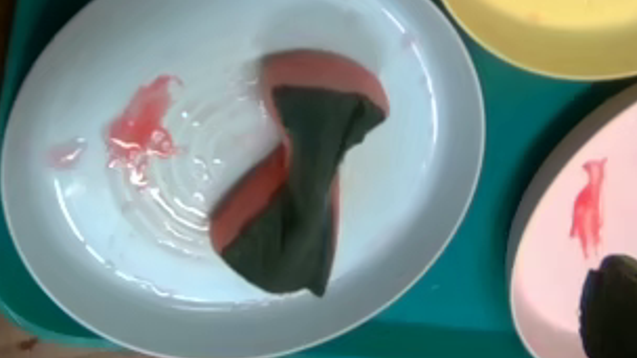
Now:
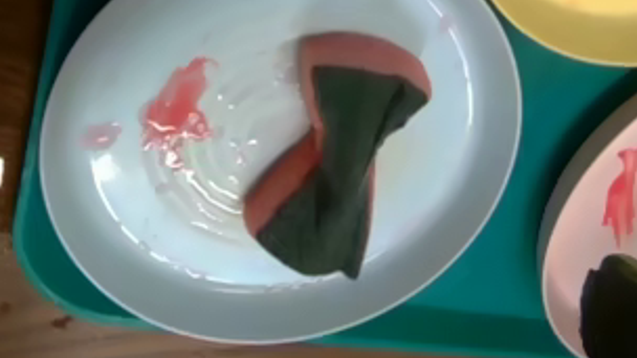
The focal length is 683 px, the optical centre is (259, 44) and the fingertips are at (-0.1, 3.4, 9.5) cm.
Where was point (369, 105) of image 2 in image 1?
[330, 123]
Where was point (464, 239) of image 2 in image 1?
[430, 255]
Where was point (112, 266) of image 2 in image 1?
[77, 287]
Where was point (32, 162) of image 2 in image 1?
out of view
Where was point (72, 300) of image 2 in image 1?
[37, 322]
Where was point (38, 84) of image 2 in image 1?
out of view
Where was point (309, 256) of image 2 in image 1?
[275, 274]
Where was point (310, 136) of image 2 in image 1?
[278, 153]
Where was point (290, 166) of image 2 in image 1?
[256, 183]
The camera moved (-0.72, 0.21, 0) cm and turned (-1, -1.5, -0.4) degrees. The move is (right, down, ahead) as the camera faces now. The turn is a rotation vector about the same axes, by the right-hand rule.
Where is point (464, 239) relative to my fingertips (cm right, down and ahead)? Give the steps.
In image 1: (430, 255)
Lens distortion: small
With the camera's turn undone = (430, 255) rotated by (1, 1.5, 0.4) degrees = (447, 245)
Shift in x = 447 - 464 = -17 px
Pixels from centre = 447 - 259 = 188 px
Depth = (focal length * move right - pixels from centre * move ahead) / shift = (683 * (-0.72) - 188 * 0) / (-17) = (-491.76 - 0) / (-17) = -491.76 / (-17) = 28.9 cm
Right of the camera = (x - centre x) * depth / focal length = (464 - 259) * 28.9 / 683 = 8.7 cm
Down from the camera = (y - centre y) * depth / focal length = (239 - 44) * 28.9 / 683 = 8.3 cm
From the fingertips = (right, down, depth) - fingertips = (8.7, 8.3, 28.9) - (-0.1, 3.4, 9.5) = (8.8, 4.9, 19.4) cm
Between the fingers? no
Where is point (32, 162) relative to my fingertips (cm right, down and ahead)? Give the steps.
In image 1: out of view, so can't triangulate
Depth ~ 25.6 cm
Right of the camera = (x - centre x) * depth / focal length = (32 - 259) * 25.6 / 683 = -8.5 cm
Down from the camera = (y - centre y) * depth / focal length = (162 - 44) * 25.6 / 683 = 4.4 cm
From the fingertips = (right, down, depth) - fingertips = (-8.5, 4.4, 25.6) - (-0.1, 3.4, 9.5) = (-8.4, 1.0, 16.1) cm
Between the fingers? no
